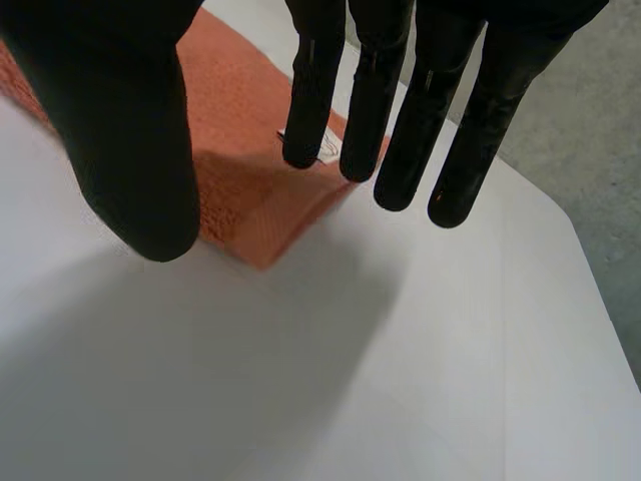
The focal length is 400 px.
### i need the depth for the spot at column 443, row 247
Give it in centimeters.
Approx. 28.9 centimeters

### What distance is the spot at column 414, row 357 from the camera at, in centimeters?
Approx. 19.8 centimeters

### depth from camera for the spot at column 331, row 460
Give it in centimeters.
Approx. 14.3 centimeters

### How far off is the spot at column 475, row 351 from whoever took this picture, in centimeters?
Approx. 22.5 centimeters

